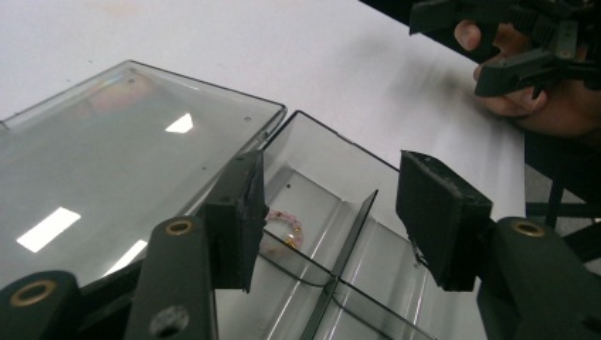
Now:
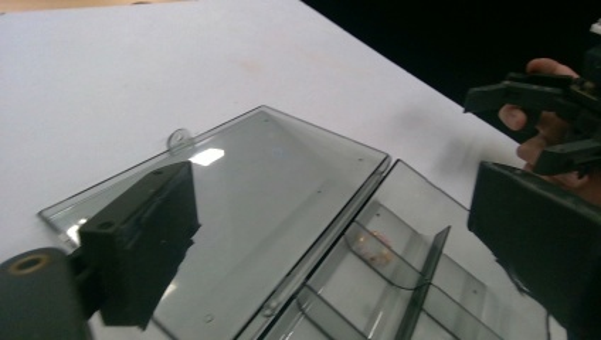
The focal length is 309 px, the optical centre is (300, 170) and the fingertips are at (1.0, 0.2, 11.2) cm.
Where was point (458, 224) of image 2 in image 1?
[386, 187]
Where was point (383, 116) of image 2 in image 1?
[310, 53]
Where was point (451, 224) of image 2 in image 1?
[378, 188]
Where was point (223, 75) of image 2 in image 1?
[74, 25]
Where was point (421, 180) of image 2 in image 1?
[333, 135]
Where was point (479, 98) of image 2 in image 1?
[426, 15]
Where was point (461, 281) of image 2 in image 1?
[399, 253]
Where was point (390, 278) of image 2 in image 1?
[296, 273]
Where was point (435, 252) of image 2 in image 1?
[357, 228]
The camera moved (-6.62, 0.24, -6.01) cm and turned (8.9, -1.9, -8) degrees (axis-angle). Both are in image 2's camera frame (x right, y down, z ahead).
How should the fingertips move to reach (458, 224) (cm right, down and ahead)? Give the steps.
In image 1: (386, 187)
Lens distortion: small
Corrected for the turn = (386, 187) rotated by (-8.9, 1.9, 8) degrees = (393, 249)
Parallax in x = 393 - 458 = -65 px
Pixels from centre = 393 - 300 = 93 px
Depth = (focal length · move right - pixels from centre · move ahead) / parallax = (309 · (-6.62) - 93 · (-6.01)) / (-65) = (-2045.58 - (-558.93)) / (-65) = -1486.65 / (-65) = 22.9 cm
Right of the camera = (x - centre x) · depth / focal length = (458 - 300) · 22.9 / 309 = 11.7 cm
Down from the camera = (y - centre y) · depth / focal length = (224 - 170) · 22.9 / 309 = 4.0 cm
Offset = (right, down, depth) - fingertips = (11.7, 4.0, 22.9) - (1.0, 0.2, 11.2) = (10.7, 3.8, 11.7) cm
Is that point where the fingertips would close? no
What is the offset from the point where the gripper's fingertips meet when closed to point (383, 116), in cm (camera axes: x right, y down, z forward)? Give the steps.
In image 1: (310, 53)
Lens distortion: small
Corrected for the turn = (310, 53) rotated by (-8.9, 1.9, 8) degrees = (332, 108)
Parallax in x = 332 - 383 = -51 px
Pixels from centre = 332 - 300 = 32 px
Depth = (focal length · move right - pixels from centre · move ahead) / parallax = (309 · (-6.62) - 32 · (-6.01)) / (-51) = (-2045.58 - (-192.32)) / (-51) = -1853.26 / (-51) = 36.3 cm
Right of the camera = (x - centre x) · depth / focal length = (383 - 300) · 36.3 / 309 = 9.8 cm
Down from the camera = (y - centre y) · depth / focal length = (116 - 170) · 36.3 / 309 = -6.3 cm
Offset = (right, down, depth) - fingertips = (9.8, -6.3, 36.3) - (1.0, 0.2, 11.2) = (8.8, -6.5, 25.1) cm
Is that point where the fingertips would close? no
